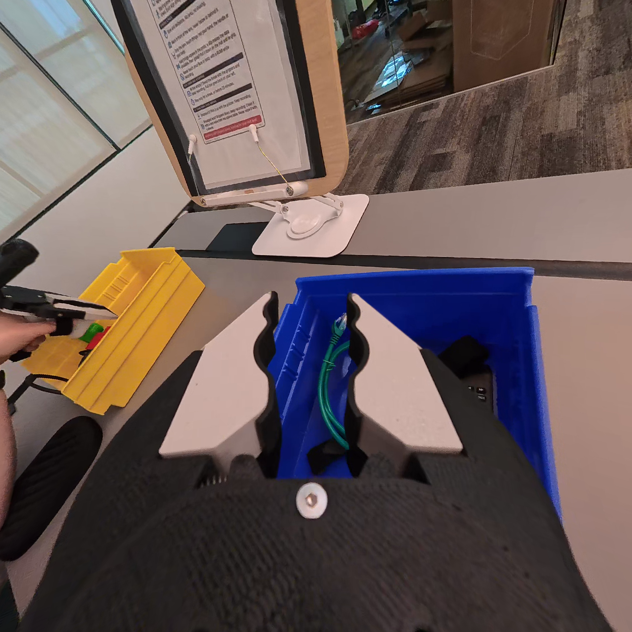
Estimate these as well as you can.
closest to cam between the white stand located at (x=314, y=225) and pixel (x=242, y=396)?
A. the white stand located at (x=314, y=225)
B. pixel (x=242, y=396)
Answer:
B
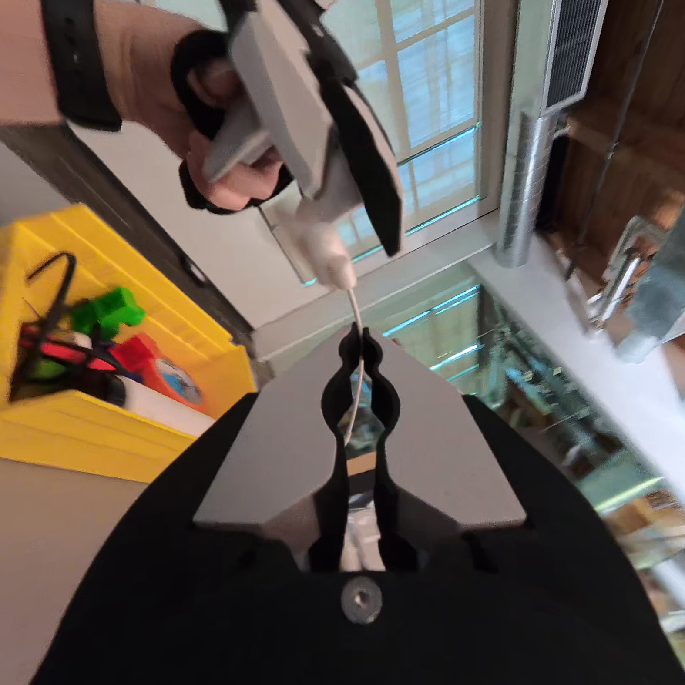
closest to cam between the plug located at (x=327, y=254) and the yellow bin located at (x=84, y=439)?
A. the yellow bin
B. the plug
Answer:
B
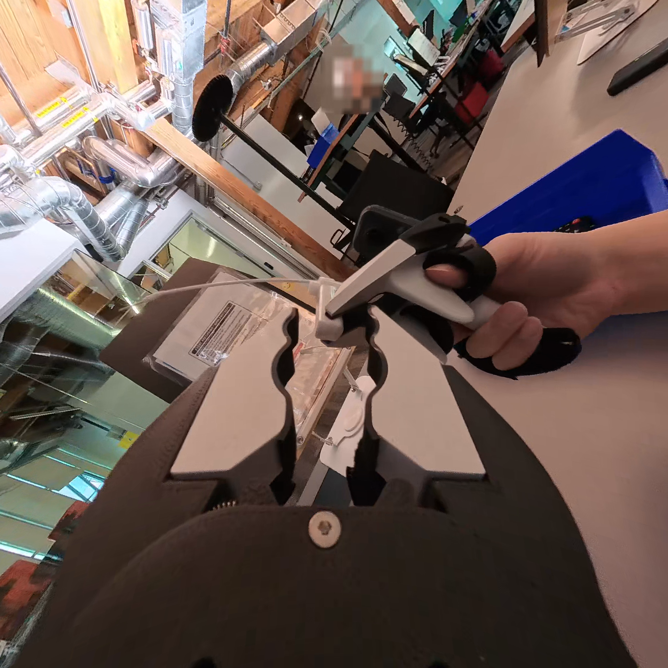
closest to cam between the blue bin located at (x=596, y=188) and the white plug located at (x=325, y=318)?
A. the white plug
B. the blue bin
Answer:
A
